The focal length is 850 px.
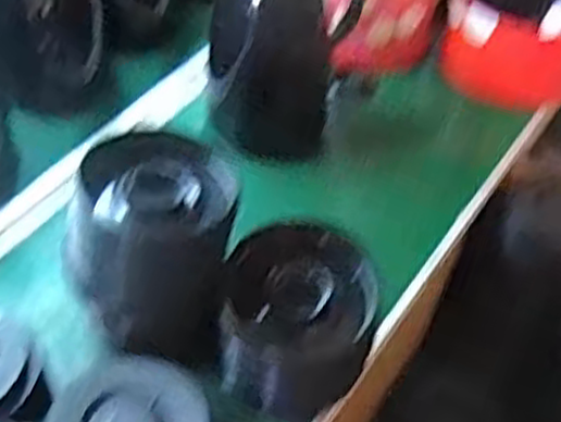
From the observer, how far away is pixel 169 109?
3.117 feet

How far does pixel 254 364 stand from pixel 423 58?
536mm

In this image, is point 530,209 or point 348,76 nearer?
point 530,209

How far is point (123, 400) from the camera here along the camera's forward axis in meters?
0.615

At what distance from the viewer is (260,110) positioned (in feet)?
2.854

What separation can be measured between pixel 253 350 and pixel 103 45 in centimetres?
43.7

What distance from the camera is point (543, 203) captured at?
2.965 ft

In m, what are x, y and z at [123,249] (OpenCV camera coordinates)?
(-0.123, 0.030, 0.661)

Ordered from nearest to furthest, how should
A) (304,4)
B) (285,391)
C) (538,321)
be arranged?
(285,391) → (304,4) → (538,321)

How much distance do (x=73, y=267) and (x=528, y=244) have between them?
1.610 ft

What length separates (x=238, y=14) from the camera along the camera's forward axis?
2.660 ft

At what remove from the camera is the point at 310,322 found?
66.2 cm

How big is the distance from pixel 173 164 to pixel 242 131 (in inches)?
9.31

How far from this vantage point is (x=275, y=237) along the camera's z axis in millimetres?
666

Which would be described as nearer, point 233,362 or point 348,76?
point 233,362

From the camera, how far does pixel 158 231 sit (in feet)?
2.165

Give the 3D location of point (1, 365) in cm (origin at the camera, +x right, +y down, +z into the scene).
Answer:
(-20.0, 11.1, 60.4)

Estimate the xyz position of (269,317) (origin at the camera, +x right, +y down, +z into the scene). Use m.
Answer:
(-0.009, 0.084, 0.665)

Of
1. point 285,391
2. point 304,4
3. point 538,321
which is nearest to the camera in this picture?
point 285,391

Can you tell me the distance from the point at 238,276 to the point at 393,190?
1.045 ft

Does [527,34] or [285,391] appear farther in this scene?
[527,34]

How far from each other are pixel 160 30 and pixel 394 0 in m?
0.278

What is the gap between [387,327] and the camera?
766mm
